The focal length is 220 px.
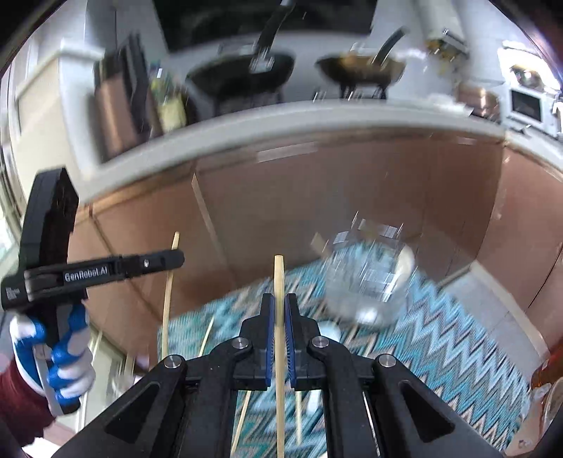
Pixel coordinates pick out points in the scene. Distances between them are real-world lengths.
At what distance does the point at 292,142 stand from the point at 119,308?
2.010 feet

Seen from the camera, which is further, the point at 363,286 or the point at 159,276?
the point at 159,276

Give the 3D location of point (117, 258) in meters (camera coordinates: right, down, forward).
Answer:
(-0.126, 0.010, 0.135)

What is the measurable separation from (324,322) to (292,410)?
16.9cm

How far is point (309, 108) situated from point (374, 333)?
406 millimetres

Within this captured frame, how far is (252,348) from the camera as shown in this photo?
0.075m

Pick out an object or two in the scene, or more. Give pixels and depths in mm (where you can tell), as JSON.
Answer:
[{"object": "grey counter", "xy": [281, 123], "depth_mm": 329}, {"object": "clear holder", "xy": [366, 282]}, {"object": "pale spoon", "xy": [404, 259], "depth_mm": 271}, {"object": "zigzag cloth", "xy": [440, 345], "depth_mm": 264}]

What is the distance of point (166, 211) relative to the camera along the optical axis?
0.373m

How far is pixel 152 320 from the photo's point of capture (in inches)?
20.58

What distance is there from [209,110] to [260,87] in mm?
351

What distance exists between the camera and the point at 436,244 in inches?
24.39

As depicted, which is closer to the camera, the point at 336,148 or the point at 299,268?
the point at 336,148

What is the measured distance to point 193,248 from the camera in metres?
0.431

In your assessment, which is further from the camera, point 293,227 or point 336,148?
point 293,227

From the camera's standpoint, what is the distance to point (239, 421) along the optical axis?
9.19 inches

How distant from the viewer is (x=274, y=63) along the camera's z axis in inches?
15.62

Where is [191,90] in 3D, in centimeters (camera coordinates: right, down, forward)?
(-34.4, -61.5, 64.5)

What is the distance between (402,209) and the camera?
49.5cm
